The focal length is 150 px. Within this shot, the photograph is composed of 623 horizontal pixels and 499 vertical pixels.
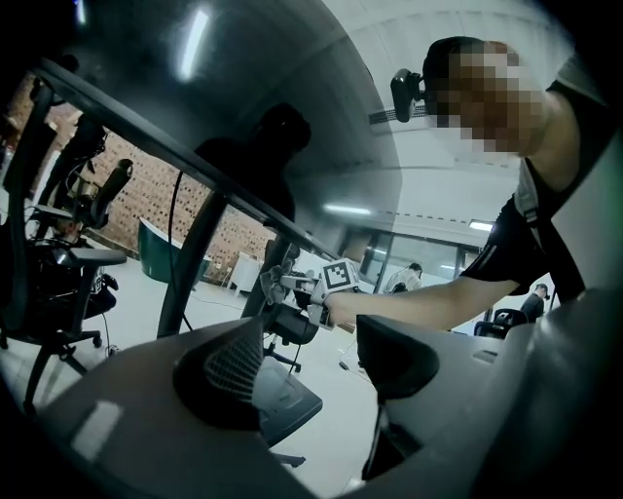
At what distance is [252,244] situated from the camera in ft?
10.382

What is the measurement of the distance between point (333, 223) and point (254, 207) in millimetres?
190

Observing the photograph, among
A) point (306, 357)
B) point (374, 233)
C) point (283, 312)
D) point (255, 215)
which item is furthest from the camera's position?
point (306, 357)

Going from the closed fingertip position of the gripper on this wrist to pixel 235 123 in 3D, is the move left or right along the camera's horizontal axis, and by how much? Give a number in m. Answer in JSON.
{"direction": "left", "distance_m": 0.103}

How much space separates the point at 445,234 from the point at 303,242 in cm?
365.9

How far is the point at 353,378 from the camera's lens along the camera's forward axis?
4.110 feet

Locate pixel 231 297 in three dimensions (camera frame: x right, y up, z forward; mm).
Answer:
(-1452, -917, 2386)

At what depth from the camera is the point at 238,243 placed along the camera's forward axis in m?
2.915

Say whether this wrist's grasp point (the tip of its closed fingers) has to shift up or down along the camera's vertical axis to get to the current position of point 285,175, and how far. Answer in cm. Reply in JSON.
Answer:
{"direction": "up", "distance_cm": 16.3}

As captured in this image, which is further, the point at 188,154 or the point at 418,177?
the point at 418,177

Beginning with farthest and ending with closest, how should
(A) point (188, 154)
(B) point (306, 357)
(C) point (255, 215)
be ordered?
(B) point (306, 357), (C) point (255, 215), (A) point (188, 154)

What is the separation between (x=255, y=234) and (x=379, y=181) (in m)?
3.070

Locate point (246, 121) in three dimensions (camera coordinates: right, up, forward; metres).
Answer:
(-0.084, 0.163, 0.147)

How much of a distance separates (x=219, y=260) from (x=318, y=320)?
2989 mm

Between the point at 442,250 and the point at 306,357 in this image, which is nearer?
the point at 306,357

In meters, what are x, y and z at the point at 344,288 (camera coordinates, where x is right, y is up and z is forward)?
(0.068, -0.088, 0.299)

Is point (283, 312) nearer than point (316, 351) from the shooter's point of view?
Yes

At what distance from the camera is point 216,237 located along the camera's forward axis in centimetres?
253.1

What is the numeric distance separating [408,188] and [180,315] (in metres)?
2.886

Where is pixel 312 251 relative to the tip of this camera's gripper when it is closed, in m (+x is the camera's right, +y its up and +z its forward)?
(-0.005, 0.043, 0.214)

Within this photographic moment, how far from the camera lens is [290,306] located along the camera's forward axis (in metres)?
0.926

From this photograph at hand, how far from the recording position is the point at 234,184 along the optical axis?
0.521 feet

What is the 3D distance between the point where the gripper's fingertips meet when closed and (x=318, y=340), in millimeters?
2410

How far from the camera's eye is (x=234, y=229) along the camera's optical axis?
277.9cm

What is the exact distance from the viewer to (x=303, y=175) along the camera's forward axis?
0.238 metres

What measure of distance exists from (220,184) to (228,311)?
7.360 ft

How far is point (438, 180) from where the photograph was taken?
1.645 m
